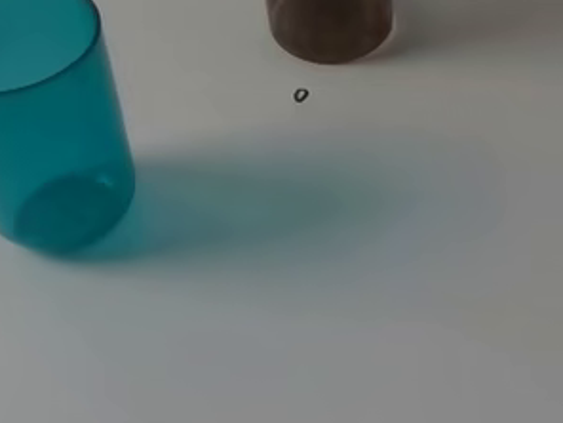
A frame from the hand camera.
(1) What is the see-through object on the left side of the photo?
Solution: It is a teal plastic-looking cup.
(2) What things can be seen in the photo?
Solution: A teal cup, the bottom of a brown round container, a small dark ring-shaped mark, and a pale surface.
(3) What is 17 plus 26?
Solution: 43
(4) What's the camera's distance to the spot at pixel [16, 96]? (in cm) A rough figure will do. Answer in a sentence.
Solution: As far as I can tell, the spot at pixel [16, 96] is 43 centimetres from the camera.
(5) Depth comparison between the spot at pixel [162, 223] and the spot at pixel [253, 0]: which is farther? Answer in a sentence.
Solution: For the spot at pixel [162, 223] versus the spot at pixel [253, 0], the deeper object is the spot at pixel [253, 0].
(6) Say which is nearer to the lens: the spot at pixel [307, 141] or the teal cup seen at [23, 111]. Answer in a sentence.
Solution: Measured from the camera, the closer of the spot at pixel [307, 141] and the teal cup seen at [23, 111] is the teal cup seen at [23, 111].
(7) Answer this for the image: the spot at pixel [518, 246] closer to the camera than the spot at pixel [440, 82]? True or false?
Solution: True.
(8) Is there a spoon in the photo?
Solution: No, there isn't one.
